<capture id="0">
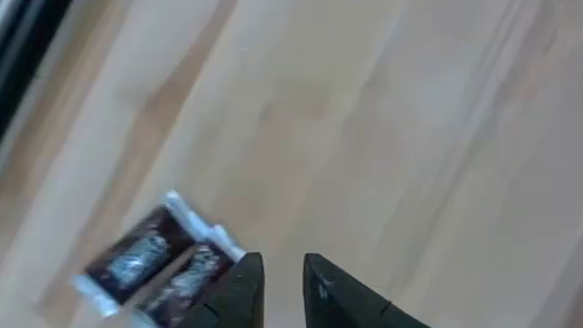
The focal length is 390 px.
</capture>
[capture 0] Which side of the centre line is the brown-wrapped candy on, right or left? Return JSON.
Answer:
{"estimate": "left"}
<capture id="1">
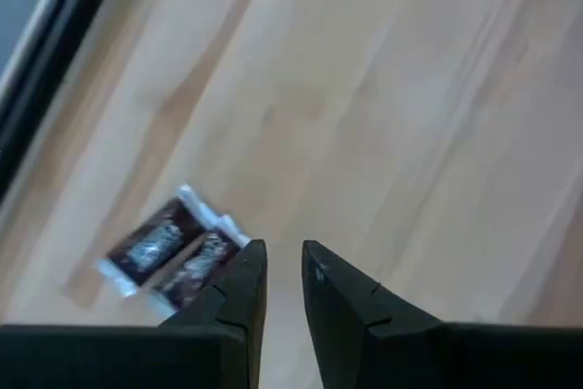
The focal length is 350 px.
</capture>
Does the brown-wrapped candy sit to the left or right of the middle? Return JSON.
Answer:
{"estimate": "left"}
